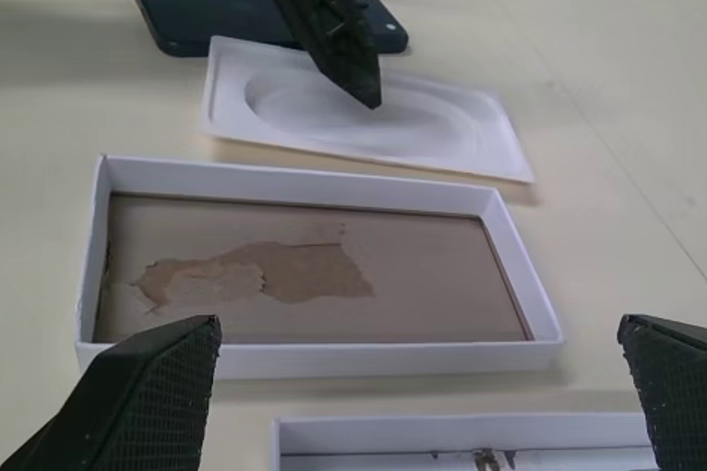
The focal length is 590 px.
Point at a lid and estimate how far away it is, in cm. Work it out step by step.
Pixel: (267, 96)
Edges: (206, 84), (516, 135)
Size in the image = √((516 - 206)² + (135 - 84)²) = 314 px
Real size ≈ 17.1 cm
Depth = focal length · real size / size in the image = 590 · 17.1 / 314 = 32.1 cm
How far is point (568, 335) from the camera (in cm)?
24.8
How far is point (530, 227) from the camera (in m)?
0.29
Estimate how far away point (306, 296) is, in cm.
23.4
